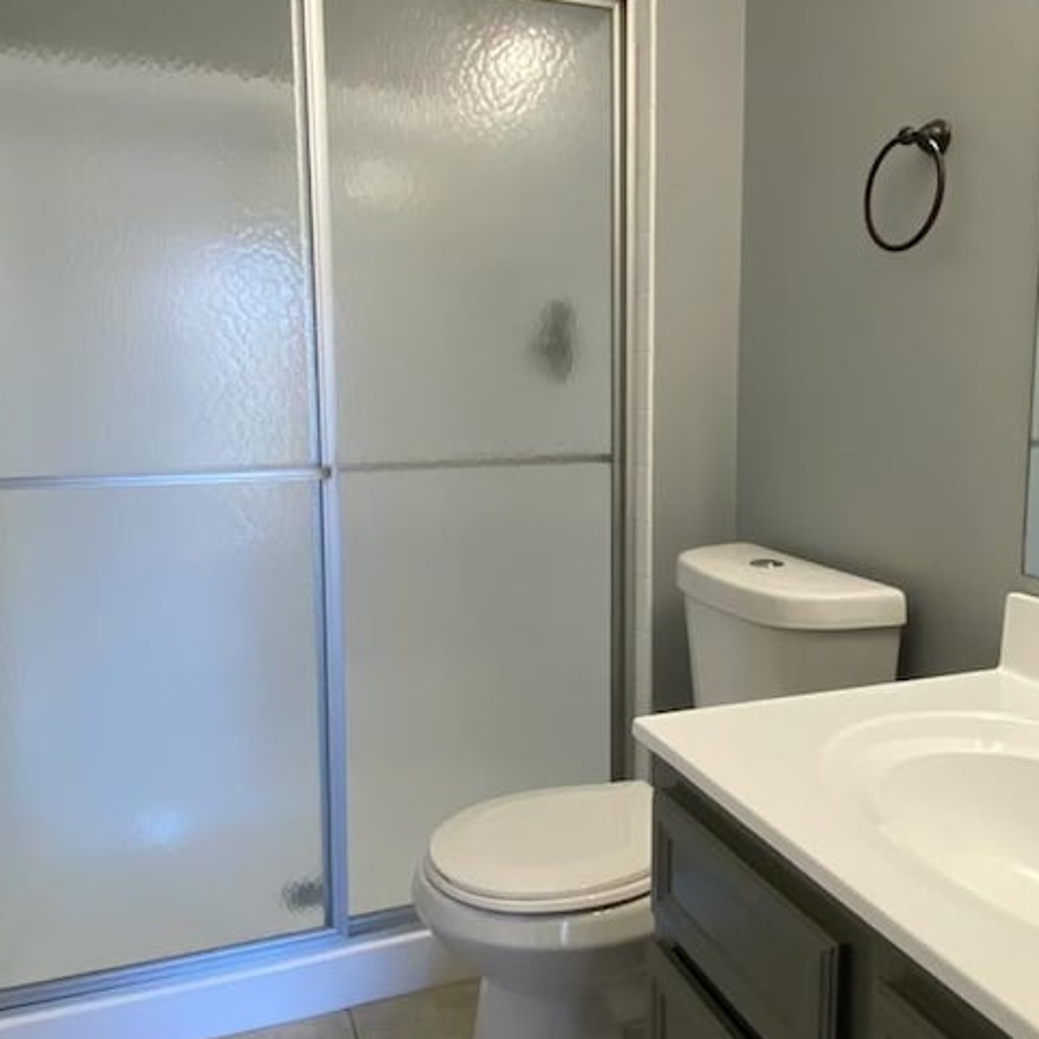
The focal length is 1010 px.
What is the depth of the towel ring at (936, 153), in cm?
143.8
